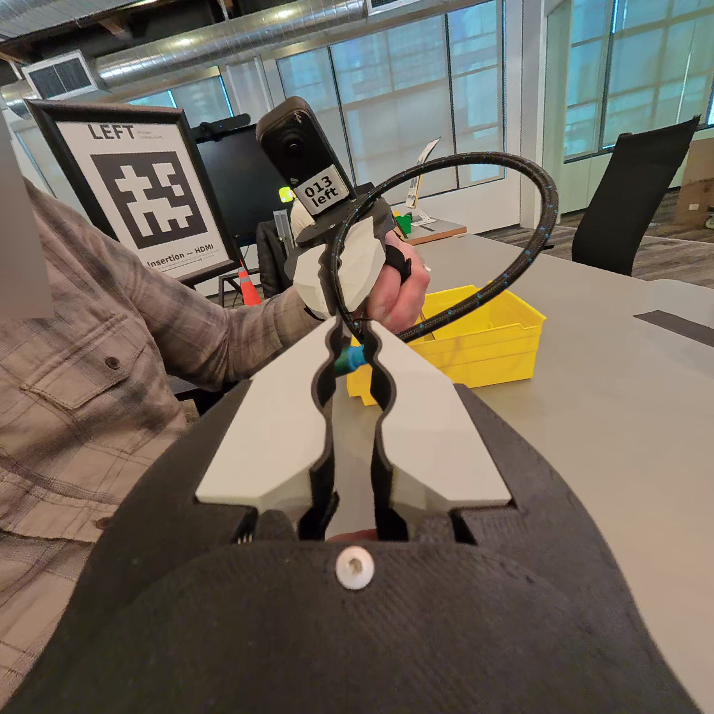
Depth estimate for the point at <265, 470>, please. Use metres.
0.07 metres
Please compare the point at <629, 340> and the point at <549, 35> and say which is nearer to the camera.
the point at <629, 340>
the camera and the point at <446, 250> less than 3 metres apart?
yes
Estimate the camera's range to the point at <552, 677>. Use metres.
0.04 metres
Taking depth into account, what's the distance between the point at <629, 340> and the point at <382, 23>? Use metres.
5.12 metres
